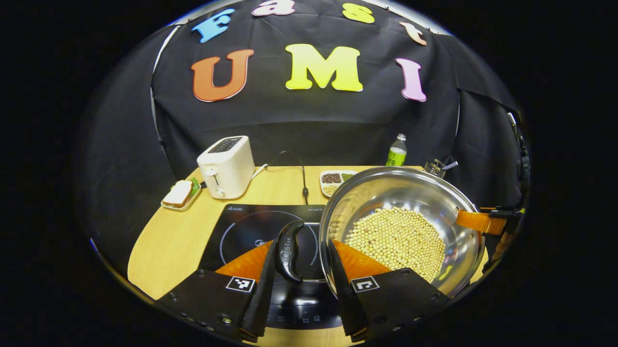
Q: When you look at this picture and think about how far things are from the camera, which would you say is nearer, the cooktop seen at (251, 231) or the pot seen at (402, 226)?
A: the pot
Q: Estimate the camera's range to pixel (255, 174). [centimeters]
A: 56.1 centimeters
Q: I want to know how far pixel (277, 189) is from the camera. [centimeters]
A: 49.3 centimeters
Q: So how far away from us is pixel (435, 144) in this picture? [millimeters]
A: 635 millimeters
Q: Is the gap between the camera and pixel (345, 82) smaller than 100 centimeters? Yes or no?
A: yes
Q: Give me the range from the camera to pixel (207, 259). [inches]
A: 8.1 inches
